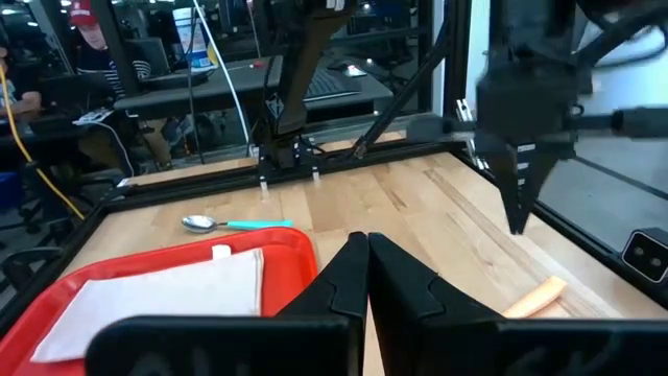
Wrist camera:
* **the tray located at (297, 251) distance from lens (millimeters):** 481
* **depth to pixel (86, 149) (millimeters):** 2130
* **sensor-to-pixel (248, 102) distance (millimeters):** 938
